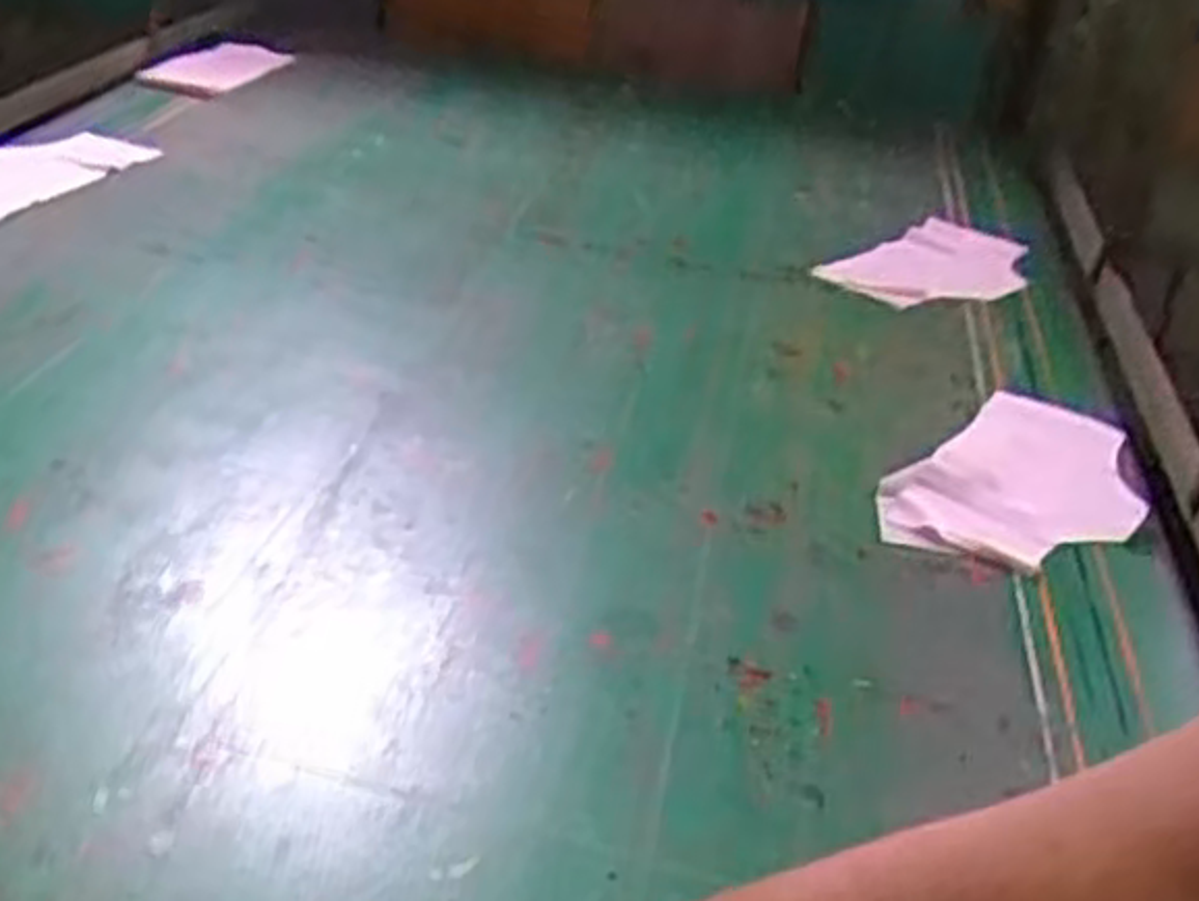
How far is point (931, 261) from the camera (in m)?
1.484
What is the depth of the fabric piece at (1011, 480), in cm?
107.1
